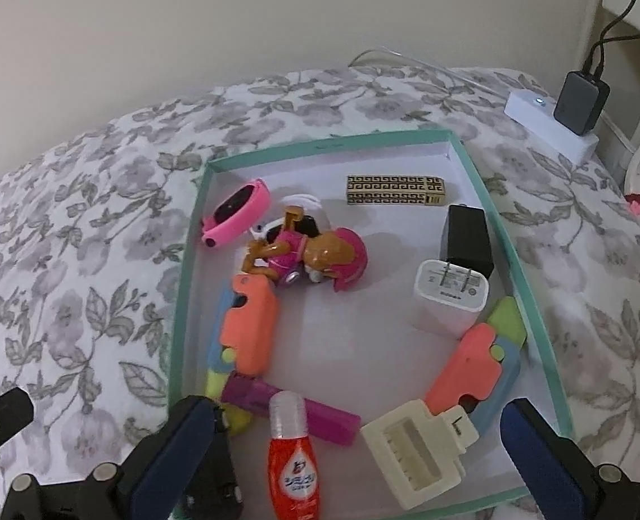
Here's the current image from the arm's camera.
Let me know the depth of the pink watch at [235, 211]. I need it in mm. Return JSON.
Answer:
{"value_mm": 276}
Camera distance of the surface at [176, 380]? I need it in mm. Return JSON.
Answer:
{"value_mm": 195}
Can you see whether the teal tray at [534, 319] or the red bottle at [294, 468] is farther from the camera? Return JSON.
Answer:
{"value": "teal tray"}
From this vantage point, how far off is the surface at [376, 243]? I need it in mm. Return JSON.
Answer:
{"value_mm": 258}
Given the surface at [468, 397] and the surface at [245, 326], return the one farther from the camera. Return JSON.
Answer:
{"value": "surface at [245, 326]"}
